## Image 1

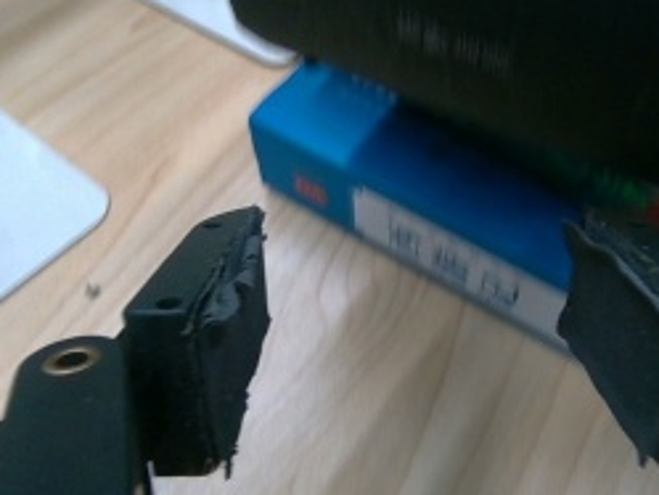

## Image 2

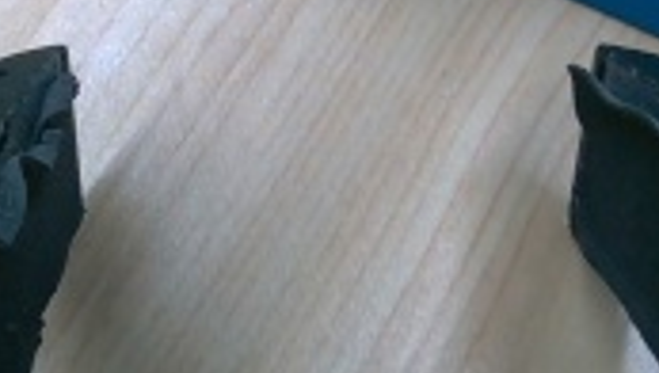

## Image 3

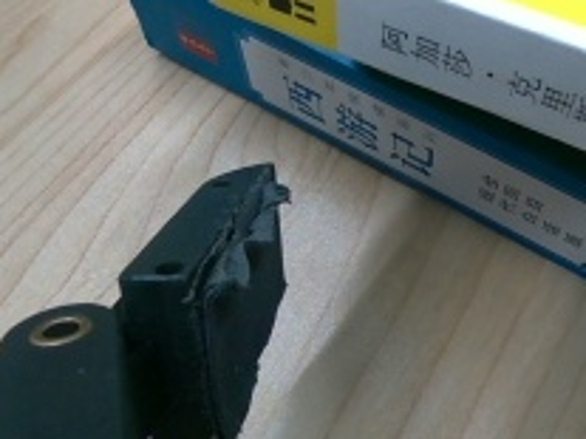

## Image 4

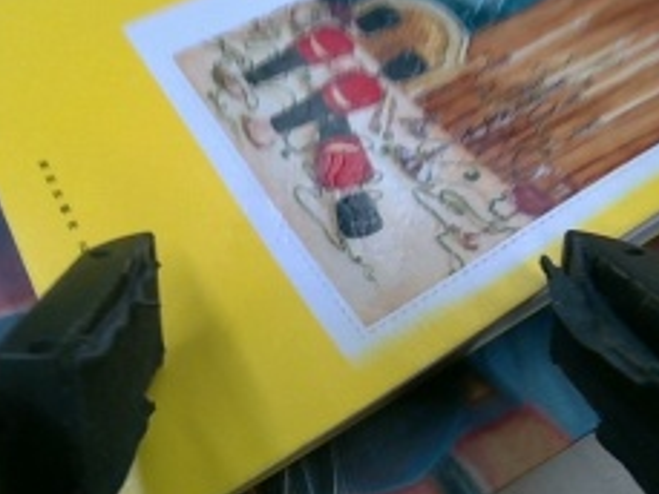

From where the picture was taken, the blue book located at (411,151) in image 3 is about 4.8 inches away.
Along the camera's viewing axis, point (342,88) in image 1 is 6.1 inches out.
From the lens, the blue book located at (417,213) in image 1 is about 5.3 inches away.
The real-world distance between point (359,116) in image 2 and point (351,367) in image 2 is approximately 1.3 inches.
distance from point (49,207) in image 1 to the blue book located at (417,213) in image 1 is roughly 4.5 inches
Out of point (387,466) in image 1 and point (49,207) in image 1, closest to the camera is point (387,466) in image 1.
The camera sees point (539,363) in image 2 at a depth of 3.9 inches.
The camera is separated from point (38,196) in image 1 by 7.3 inches.
